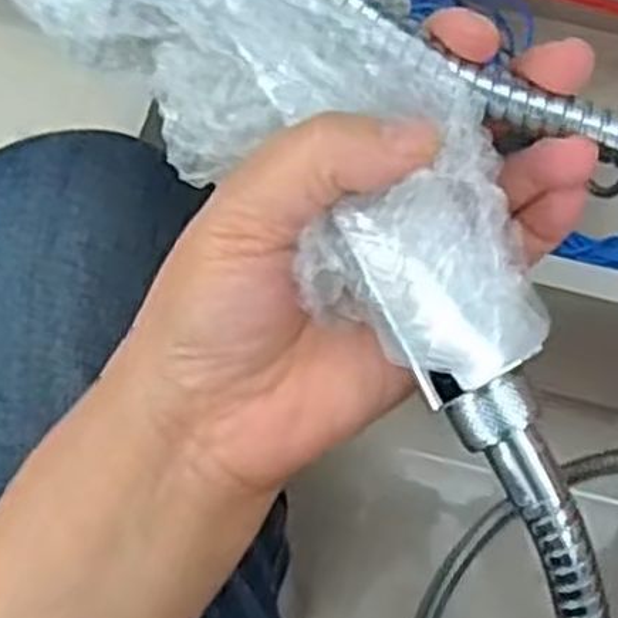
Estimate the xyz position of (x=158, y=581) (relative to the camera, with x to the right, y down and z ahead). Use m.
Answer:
(-0.038, 0.069, 0.285)

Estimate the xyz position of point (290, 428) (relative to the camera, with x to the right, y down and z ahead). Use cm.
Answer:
(-0.4, 3.0, 27.3)

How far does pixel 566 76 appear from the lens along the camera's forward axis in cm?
25.3

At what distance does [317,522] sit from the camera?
0.835 m

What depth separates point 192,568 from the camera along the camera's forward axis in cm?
28.9

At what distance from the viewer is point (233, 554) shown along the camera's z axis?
29.7cm

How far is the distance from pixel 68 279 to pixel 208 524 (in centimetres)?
12.2

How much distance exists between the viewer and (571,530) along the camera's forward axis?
0.853 feet

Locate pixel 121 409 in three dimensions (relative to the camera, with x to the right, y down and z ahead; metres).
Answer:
(-0.048, 0.025, 0.282)

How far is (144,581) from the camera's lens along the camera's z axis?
0.283 meters

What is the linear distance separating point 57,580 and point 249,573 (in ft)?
0.493

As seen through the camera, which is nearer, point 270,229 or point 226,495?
point 270,229

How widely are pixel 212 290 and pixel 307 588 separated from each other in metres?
0.611

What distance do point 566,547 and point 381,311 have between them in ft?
0.247

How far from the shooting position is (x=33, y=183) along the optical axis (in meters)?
0.381

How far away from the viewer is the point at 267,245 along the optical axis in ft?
0.840

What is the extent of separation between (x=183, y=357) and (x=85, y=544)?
54mm

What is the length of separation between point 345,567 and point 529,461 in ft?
1.985

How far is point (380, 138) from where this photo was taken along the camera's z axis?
9.72 inches
